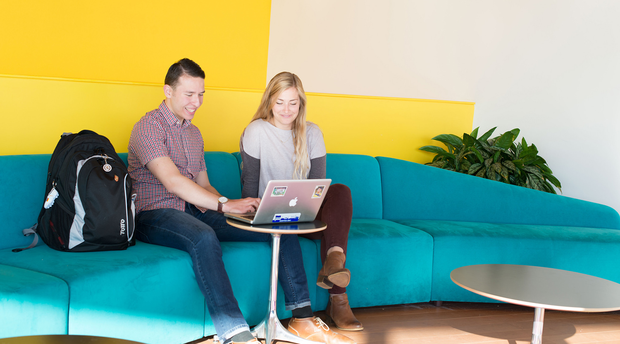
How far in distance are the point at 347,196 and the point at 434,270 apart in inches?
30.8

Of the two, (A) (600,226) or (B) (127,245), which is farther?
(A) (600,226)

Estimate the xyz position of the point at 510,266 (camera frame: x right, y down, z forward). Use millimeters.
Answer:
(883, 416, 2158)

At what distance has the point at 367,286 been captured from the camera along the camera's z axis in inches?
99.9

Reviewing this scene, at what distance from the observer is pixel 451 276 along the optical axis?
6.17 ft

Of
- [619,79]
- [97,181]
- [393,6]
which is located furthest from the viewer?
[393,6]

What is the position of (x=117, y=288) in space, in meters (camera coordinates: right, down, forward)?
(-0.67, 0.40, 1.70)

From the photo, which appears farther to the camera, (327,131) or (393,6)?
(393,6)

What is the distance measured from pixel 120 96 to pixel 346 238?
1.53 meters

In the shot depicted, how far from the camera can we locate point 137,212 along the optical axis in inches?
83.7

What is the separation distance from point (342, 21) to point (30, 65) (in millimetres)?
2995

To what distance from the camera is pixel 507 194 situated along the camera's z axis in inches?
126

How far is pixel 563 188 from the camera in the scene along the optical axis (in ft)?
12.3

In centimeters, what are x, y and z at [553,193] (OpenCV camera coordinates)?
(171, 15, 345)

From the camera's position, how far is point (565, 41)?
3.70 metres

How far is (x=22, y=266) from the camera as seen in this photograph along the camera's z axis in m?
1.71

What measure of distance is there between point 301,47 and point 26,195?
12.6ft

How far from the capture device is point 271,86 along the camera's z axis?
2.33 m

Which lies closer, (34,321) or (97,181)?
(34,321)

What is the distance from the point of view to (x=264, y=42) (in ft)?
19.2

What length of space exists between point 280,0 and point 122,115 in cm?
348

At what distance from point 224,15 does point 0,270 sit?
443cm

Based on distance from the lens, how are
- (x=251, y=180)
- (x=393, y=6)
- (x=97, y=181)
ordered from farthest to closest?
(x=393, y=6) > (x=251, y=180) > (x=97, y=181)
